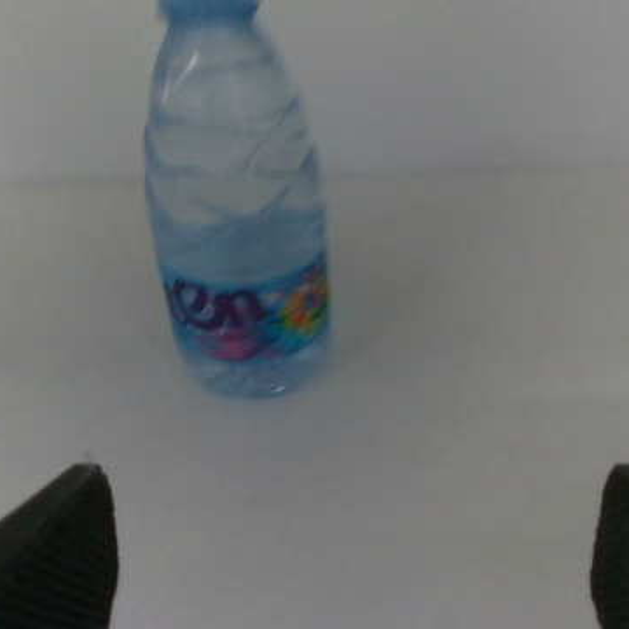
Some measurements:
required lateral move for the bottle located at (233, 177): left
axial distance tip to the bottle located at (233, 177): 15.5 cm
